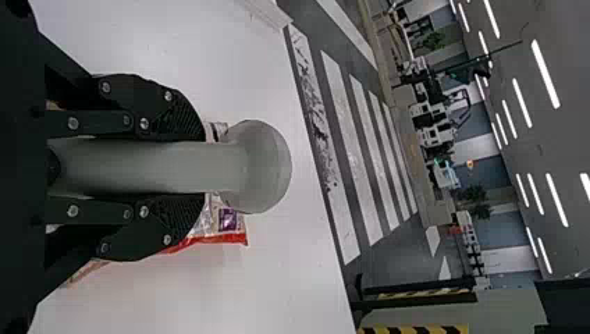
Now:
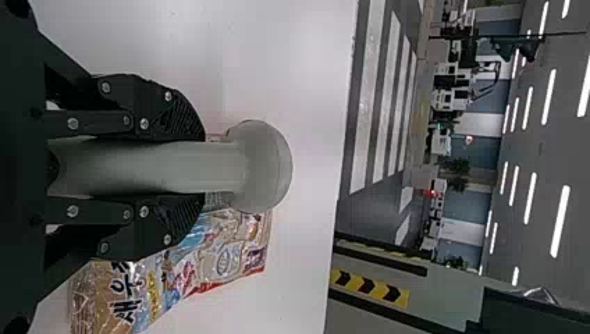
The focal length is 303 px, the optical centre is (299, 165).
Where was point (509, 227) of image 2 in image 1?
[554, 236]
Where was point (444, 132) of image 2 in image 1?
[443, 165]
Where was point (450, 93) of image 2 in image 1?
[433, 129]
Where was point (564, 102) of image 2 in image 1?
[536, 100]
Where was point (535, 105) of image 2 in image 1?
[514, 113]
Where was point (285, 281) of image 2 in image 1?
[288, 278]
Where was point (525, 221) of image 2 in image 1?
[565, 224]
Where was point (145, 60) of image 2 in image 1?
[99, 68]
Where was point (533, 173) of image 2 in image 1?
[546, 174]
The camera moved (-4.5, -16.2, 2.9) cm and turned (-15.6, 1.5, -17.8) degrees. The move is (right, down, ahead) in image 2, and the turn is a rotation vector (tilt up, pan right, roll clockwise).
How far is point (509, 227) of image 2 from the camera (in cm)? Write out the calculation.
Match in image 1: (554, 236)
Lens distortion: small
Without the rotation = (554, 236) rotated by (15.6, -1.5, 17.8) degrees = (508, 220)
Shift in y = 220 - 227 = -7 px, too small to triangulate
Depth by eye ≈ 862.9 cm
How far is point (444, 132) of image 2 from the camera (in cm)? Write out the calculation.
Match in image 1: (443, 165)
Lens distortion: small
Without the rotation = (443, 165) rotated by (15.6, -1.5, 17.8) degrees = (442, 126)
Shift in y = 126 - 132 = -6 px, too small to triangulate
Depth by eye ≈ 852.2 cm
